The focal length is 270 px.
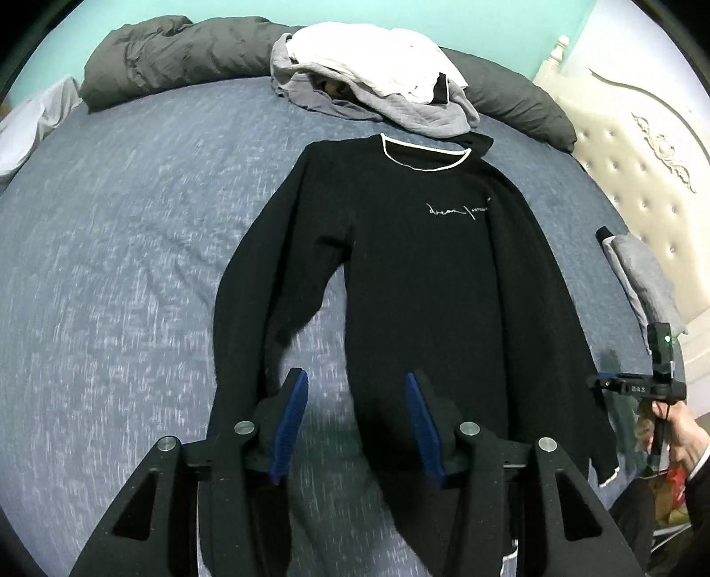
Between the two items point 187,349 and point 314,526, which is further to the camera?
point 187,349

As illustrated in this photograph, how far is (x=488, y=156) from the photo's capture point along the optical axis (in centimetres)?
54.4

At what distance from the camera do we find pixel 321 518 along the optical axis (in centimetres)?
16.9

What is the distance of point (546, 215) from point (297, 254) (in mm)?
553

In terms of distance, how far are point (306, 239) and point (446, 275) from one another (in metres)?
0.163

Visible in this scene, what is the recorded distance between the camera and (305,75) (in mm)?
427

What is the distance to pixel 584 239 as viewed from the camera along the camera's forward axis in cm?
49.4

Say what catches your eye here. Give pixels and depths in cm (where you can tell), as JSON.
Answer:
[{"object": "cream tufted headboard", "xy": [644, 178]}, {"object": "folded grey garment", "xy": [639, 275]}, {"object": "blue-grey bed", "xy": [124, 249], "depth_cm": 22.3}, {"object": "dark grey duvet", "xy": [187, 53]}, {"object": "black long-sleeved sweater", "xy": [435, 266], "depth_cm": 30.7}]

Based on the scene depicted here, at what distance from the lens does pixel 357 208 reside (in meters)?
0.314

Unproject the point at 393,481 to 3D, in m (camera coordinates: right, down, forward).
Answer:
(0.030, 0.148, 0.191)

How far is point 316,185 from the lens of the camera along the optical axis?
313 mm

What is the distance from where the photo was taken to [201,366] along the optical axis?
0.667 ft

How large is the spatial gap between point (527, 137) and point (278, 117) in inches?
34.67

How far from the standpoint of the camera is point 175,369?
194 millimetres

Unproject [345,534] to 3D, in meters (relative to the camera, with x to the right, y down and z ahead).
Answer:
(-0.009, 0.189, 0.164)

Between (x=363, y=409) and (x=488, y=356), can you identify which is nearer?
(x=363, y=409)

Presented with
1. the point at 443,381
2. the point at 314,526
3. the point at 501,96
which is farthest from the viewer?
the point at 501,96

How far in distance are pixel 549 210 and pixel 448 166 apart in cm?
30.2
